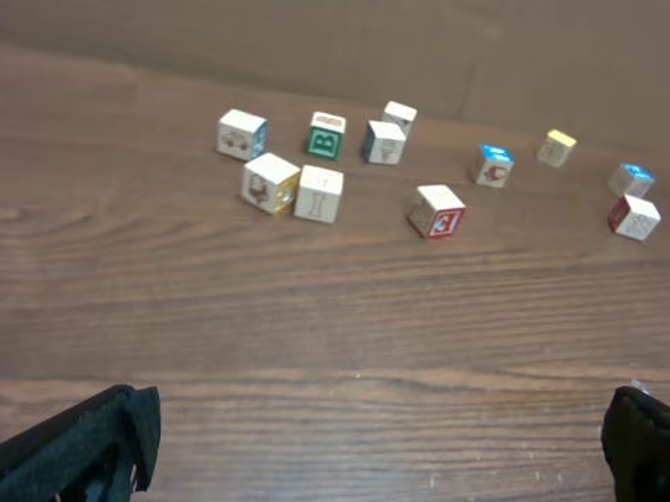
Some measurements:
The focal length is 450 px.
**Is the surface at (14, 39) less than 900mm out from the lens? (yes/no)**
yes

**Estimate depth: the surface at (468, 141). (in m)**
I'd estimate 0.53m.

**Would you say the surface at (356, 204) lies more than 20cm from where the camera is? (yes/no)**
yes

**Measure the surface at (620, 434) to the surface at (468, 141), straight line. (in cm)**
~49cm

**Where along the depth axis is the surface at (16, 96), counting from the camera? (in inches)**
Estimated at 16in.

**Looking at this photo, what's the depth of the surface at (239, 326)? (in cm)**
That's 26cm.

